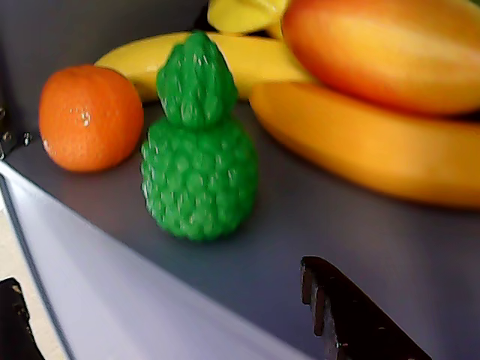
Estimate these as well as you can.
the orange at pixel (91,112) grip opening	4.9 cm
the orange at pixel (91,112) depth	21.3 cm
